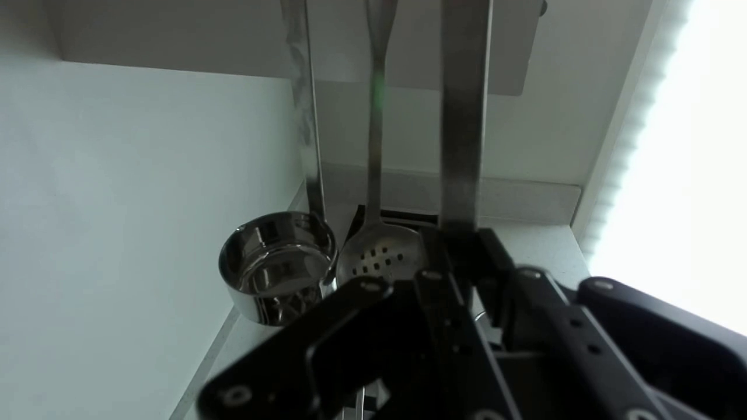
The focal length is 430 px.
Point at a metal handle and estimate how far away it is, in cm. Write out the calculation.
Pixel: (460, 153)
Opposite edges: (441, 116), (484, 116)
Size in pixels = 484 − 441 = 43 px
Actual size ≈ 1.3 cm
Depth = focal length × actual size / size in pixels = 430 × 1.3 / 43 = 13.0 cm
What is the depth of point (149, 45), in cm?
29.5
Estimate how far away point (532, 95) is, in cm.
92.1
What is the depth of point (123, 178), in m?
0.386
